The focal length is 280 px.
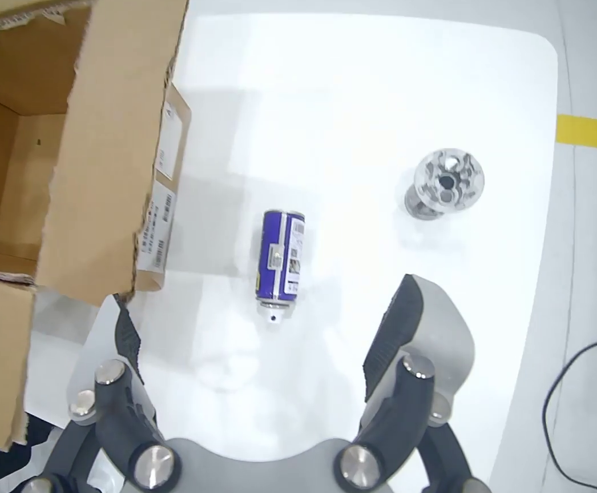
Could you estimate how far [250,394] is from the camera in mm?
298

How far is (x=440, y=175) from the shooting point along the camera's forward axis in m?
0.252

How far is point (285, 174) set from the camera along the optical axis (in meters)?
0.327

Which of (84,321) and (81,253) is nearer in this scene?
(81,253)

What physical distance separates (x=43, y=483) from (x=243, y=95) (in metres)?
0.379

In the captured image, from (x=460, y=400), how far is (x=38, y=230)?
1.795 feet

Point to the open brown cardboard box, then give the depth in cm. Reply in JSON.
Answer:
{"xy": [101, 136], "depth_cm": 17.1}

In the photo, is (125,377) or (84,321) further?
(84,321)

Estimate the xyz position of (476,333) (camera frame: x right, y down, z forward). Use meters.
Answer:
(0.177, 0.088, 0.285)

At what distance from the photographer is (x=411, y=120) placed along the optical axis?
32.2 centimetres

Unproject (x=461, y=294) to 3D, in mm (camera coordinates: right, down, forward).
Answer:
(164, 50, 292)

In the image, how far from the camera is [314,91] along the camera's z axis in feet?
1.105

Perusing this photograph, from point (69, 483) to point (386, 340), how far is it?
0.096 m

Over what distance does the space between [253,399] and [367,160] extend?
0.967 feet

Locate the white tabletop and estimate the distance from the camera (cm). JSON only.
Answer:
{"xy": [370, 79], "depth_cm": 33.2}

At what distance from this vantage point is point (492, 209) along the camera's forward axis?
0.302 meters

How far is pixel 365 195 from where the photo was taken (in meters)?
0.315

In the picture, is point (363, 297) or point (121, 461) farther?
point (363, 297)

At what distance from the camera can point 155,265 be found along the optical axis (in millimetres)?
300
